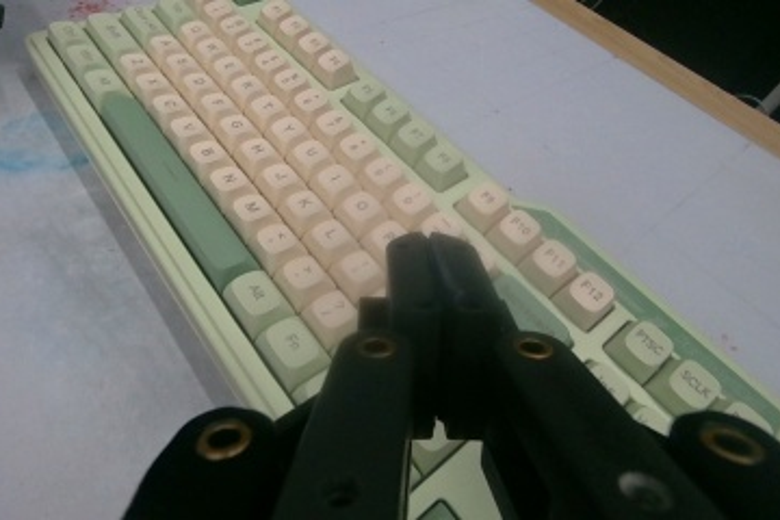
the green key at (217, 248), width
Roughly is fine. 16 mm.
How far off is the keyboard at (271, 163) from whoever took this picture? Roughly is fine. 208 mm.
